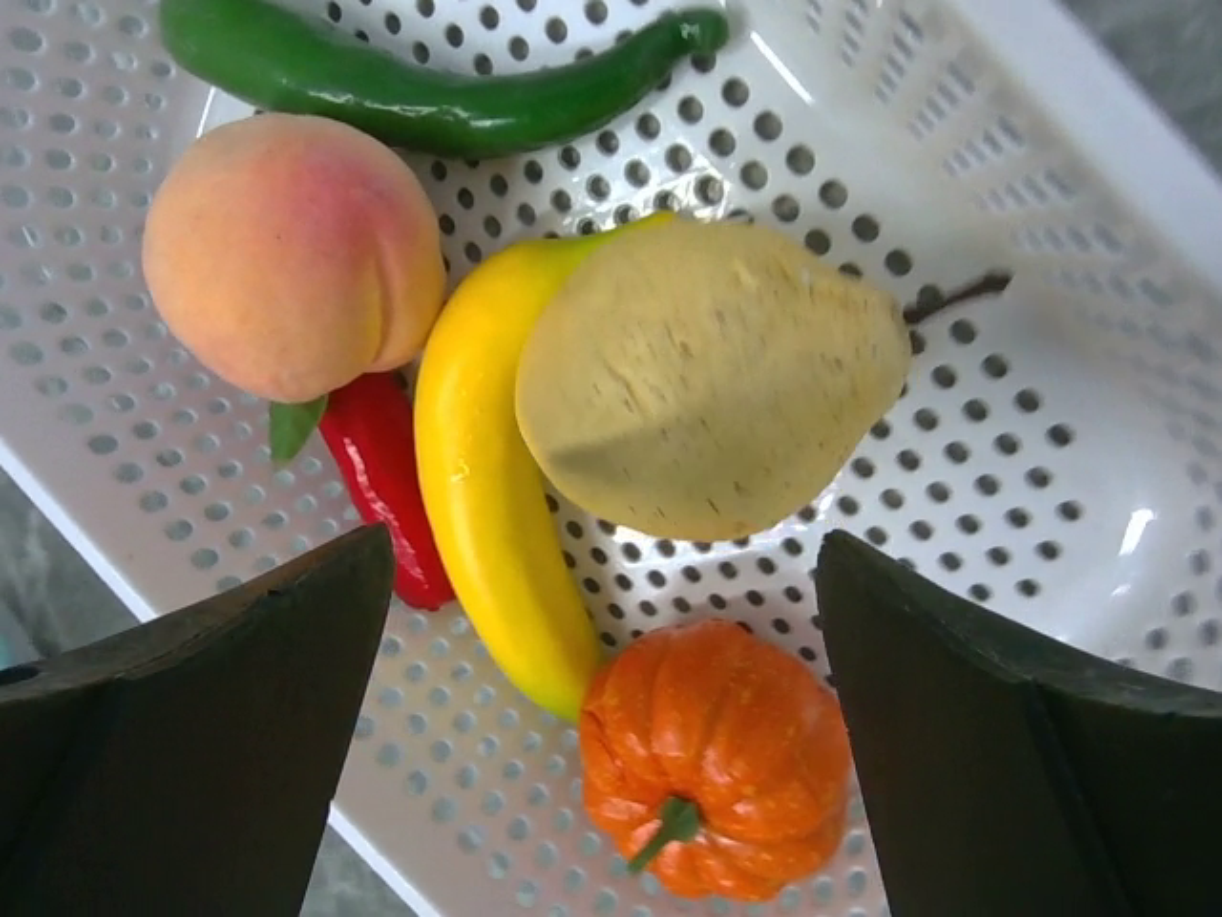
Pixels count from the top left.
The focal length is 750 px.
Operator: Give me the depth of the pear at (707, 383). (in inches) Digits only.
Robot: 5.8
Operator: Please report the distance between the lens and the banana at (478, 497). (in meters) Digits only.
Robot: 0.216
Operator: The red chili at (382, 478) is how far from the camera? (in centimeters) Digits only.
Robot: 23.6
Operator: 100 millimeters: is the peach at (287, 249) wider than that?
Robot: nope
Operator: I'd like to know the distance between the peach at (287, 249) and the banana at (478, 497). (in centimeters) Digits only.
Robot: 8.2
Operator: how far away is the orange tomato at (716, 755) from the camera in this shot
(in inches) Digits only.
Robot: 7.7
